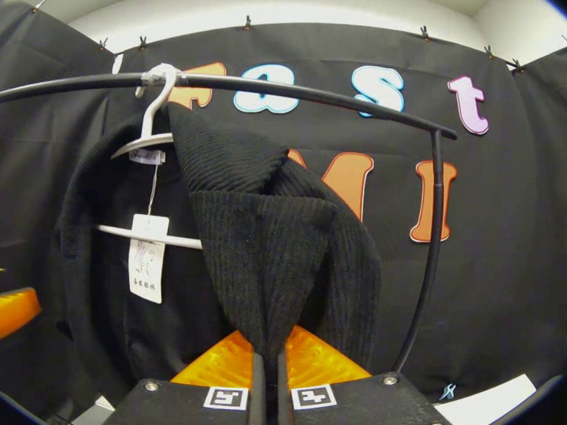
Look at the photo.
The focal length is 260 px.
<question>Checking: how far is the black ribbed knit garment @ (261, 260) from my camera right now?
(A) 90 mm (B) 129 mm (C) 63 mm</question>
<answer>(B)</answer>
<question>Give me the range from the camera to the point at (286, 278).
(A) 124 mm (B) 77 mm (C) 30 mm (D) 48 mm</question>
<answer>(A)</answer>
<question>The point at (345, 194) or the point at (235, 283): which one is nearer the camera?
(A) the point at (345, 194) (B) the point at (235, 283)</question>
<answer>(B)</answer>
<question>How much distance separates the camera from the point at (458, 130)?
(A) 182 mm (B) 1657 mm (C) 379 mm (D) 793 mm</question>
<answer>(D)</answer>
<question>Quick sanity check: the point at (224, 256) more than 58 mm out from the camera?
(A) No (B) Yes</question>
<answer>(B)</answer>
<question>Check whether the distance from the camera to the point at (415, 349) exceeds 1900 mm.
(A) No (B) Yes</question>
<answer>(A)</answer>
